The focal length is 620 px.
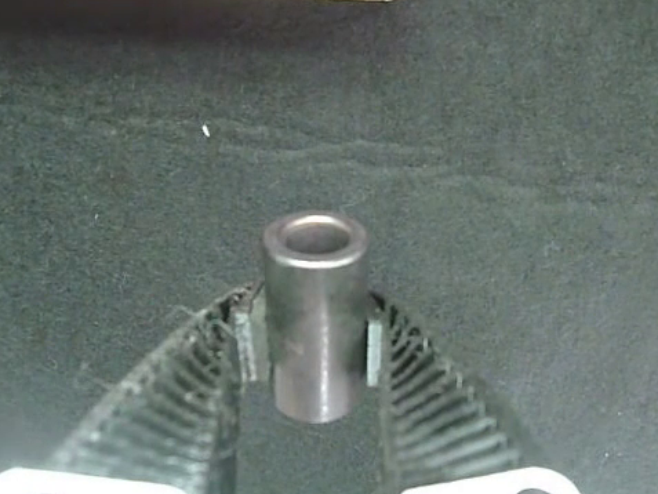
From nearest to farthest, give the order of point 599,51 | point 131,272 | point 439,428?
point 439,428, point 599,51, point 131,272

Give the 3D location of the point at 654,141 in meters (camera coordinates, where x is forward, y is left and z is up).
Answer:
(0.214, -0.111, 0.036)

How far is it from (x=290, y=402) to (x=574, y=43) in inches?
6.05

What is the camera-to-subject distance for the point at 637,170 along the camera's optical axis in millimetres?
218

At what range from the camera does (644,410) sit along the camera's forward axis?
0.817 feet

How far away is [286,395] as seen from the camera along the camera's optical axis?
0.419 feet

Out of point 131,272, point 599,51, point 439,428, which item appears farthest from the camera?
point 131,272

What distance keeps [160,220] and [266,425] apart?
0.096 meters

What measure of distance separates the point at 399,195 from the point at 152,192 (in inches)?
3.54

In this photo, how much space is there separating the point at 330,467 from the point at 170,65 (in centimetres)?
17.2

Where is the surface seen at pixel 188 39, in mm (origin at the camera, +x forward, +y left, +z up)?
(207, 47, 70)

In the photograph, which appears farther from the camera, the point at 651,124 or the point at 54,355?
the point at 54,355

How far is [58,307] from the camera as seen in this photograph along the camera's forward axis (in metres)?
0.249

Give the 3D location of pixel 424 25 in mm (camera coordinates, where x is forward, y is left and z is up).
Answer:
(207, -32, 74)

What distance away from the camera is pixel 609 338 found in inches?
9.43

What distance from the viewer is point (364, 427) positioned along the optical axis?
0.260 m

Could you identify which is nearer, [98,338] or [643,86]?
[643,86]

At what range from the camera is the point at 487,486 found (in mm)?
81

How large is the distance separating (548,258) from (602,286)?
2.3 cm

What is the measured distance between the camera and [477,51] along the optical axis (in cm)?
20.8

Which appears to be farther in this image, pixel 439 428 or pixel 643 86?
pixel 643 86

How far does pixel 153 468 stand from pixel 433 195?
16.0 centimetres

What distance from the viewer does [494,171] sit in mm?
220
